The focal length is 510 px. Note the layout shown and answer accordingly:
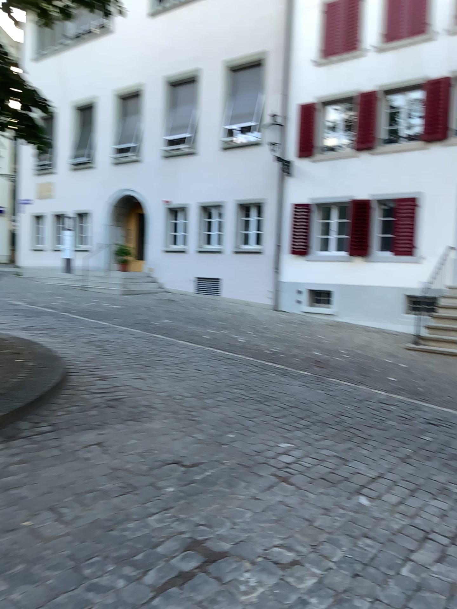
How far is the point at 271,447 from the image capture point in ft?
13.0

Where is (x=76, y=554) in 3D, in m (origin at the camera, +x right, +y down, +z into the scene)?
(-0.66, 1.12, 2.23)

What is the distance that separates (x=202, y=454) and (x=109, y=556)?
1.41 m

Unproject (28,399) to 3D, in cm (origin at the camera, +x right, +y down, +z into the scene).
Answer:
(-161, 82, 411)

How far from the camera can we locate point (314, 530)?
268 centimetres

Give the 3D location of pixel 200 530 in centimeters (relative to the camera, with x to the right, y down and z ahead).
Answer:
(-14, 117, 256)

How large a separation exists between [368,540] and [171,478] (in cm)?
120

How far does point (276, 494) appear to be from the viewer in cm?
309

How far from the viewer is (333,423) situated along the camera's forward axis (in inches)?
190

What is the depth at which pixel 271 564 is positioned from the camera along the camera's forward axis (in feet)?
7.64

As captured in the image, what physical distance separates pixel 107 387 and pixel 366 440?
2.46 meters

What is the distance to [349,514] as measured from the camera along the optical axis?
9.62 feet

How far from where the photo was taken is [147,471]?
3201 millimetres

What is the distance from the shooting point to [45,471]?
3.02m

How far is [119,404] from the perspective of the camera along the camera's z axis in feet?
14.7
